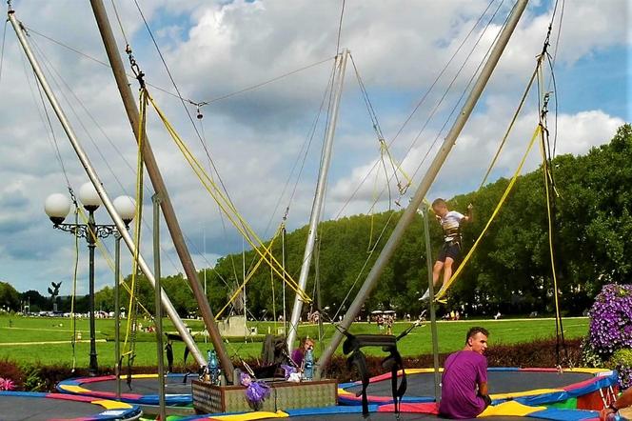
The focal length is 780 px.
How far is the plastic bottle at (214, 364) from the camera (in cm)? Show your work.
Edges: (211, 349), (214, 383)
True size ≈ 37.7 cm
Apparent size = √((214 − 211)² + (383 − 349)²) = 34 px
Distance from the camera = focal length × true size / apparent size = 780 × 37.7 / 34 = 864.9 cm
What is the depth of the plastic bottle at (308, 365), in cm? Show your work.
Edges: (310, 347), (307, 380)
True size ≈ 36.7 cm
Apparent size = √((310 − 307)² + (380 − 347)²) = 33 px
Distance from the camera = focal length × true size / apparent size = 780 × 36.7 / 33 = 867.5 cm
